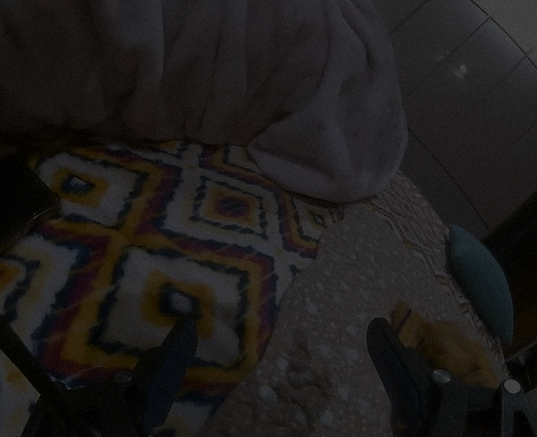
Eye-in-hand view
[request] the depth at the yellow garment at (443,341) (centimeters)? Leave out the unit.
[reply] 22.6
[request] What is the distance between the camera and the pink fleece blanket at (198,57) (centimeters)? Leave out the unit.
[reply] 19.7
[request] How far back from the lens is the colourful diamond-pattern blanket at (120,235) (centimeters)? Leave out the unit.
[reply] 16.7
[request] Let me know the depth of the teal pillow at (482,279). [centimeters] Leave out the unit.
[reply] 63.7
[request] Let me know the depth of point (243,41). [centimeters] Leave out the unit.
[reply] 20.3
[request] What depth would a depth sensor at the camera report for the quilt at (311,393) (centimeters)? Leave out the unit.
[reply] 15.9
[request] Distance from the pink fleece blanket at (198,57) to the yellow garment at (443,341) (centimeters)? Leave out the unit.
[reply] 37.2
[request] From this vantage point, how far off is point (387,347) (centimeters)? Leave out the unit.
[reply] 8.5
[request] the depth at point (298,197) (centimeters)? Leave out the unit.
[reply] 37.0
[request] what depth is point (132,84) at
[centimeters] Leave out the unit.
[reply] 18.0
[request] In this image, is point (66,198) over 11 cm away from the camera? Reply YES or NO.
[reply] YES
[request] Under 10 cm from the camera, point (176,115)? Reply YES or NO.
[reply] NO
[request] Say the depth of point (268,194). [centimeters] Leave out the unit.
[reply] 32.4
